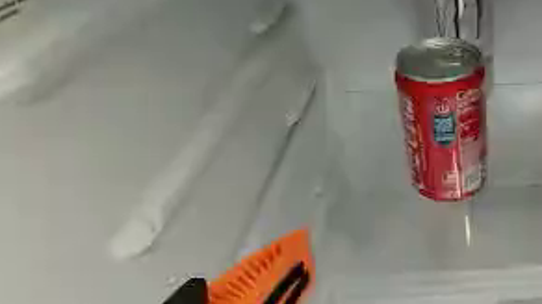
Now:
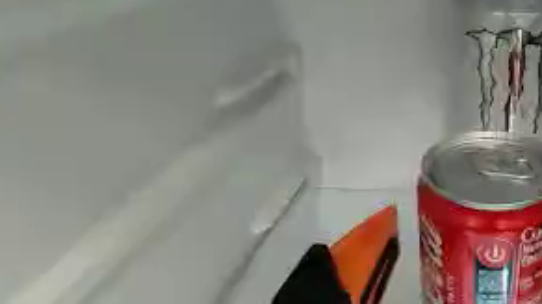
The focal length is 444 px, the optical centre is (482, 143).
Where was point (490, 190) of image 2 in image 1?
[438, 71]
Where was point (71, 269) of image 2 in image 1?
[202, 135]
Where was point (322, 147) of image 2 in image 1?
[324, 61]
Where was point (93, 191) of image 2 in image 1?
[203, 91]
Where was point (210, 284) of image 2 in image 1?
[268, 155]
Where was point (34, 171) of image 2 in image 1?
[178, 79]
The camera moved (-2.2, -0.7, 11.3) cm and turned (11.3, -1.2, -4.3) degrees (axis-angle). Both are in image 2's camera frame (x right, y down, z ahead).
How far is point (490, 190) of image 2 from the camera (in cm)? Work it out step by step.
Match in image 1: (438, 71)
Lens distortion: small
Corrected for the turn = (438, 71) rotated by (-11.3, 1.2, 4.3) degrees = (450, 156)
Parallax in x = 450 - 490 = -40 px
Pixels from centre = 450 - 482 = -32 px
Depth = (focal length * move right - pixels from centre * move ahead) / parallax = (444 * (-2.2) - (-32) * 11.3) / (-40) = (-976.8 - (-361.6)) / (-40) = -615.2 / (-40) = 15.4 cm
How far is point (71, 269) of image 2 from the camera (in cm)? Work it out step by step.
Match in image 1: (202, 135)
Lens distortion: too large to triangulate
Depth by eye ~ 14.5 cm
